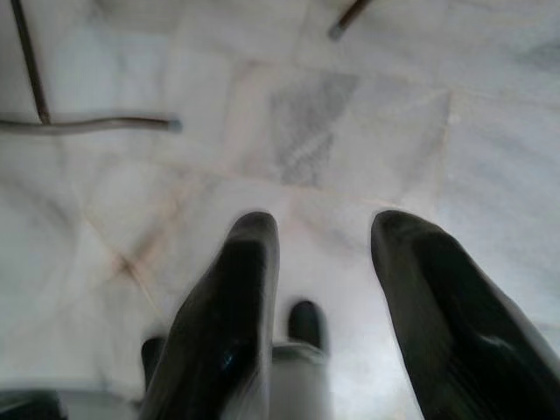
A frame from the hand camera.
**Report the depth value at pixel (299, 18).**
Around 77.7 centimeters.

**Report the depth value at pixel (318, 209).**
Around 67.6 centimeters.

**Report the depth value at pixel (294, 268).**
Around 66.3 centimeters.

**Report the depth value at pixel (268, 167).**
Around 70.4 centimeters.

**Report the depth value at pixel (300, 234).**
Around 67.2 centimeters.

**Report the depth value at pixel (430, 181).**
Around 65.8 centimeters.

